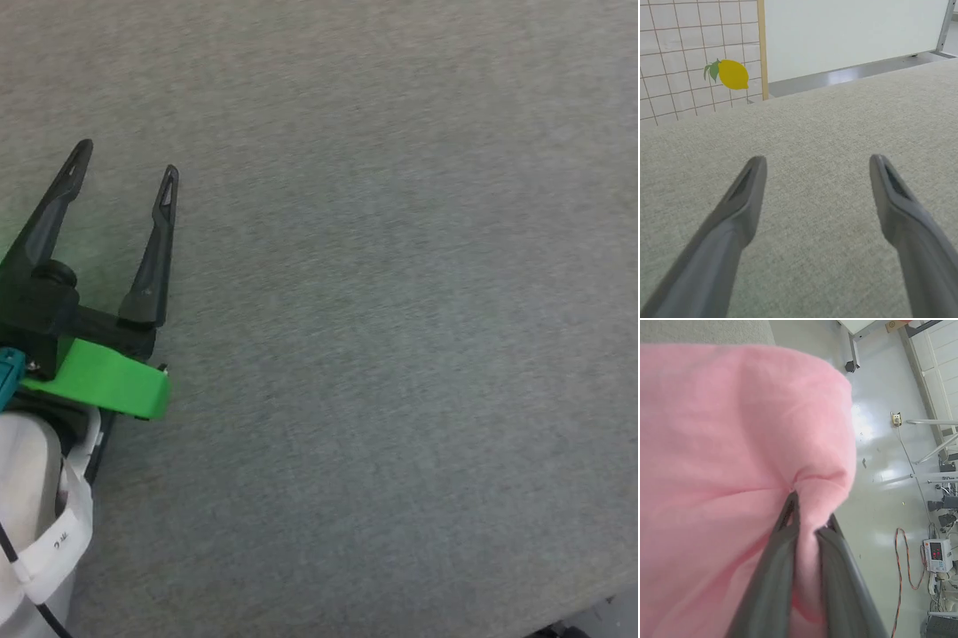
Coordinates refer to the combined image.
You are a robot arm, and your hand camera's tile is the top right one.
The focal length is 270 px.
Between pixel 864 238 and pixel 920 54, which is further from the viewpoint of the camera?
pixel 920 54

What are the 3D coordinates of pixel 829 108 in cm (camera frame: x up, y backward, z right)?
(4.6, -24.4, 2.8)

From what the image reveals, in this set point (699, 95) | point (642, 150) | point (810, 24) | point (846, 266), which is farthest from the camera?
point (810, 24)

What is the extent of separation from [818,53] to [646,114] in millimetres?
664

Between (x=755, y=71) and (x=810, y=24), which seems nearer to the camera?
(x=755, y=71)

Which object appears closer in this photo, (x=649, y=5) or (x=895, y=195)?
(x=895, y=195)

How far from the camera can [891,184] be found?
98 millimetres

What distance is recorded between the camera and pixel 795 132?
0.209 meters

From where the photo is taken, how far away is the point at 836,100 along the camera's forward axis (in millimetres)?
265

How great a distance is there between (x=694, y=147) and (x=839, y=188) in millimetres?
123

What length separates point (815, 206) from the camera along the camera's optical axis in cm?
13.8

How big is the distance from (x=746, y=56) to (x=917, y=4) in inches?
37.48

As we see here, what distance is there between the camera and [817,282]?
105 millimetres

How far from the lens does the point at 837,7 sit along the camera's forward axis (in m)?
0.974

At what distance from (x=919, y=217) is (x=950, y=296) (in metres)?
0.025

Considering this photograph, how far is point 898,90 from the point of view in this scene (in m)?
0.290

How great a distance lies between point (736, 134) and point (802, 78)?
0.900 metres

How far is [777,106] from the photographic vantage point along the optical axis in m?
0.258

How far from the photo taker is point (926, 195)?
0.149 meters

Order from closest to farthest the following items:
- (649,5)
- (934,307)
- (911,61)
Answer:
(934,307)
(649,5)
(911,61)

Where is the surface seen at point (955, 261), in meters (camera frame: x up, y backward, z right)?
(-0.027, -0.069, 0.040)

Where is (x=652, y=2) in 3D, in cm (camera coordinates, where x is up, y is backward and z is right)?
(32.2, -53.7, -30.2)

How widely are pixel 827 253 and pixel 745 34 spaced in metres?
0.681
